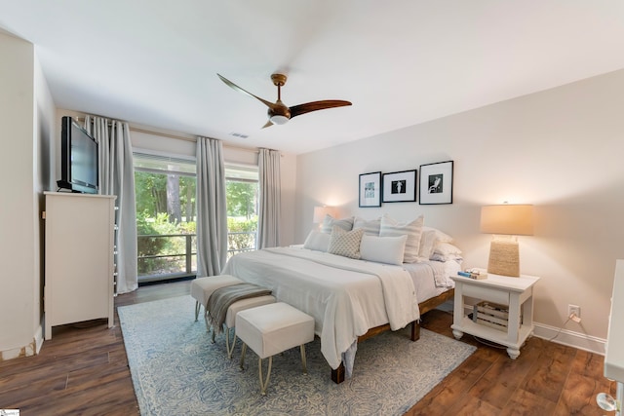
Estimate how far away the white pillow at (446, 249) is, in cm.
328.8
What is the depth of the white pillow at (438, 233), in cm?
345.9
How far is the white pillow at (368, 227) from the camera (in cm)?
366.4
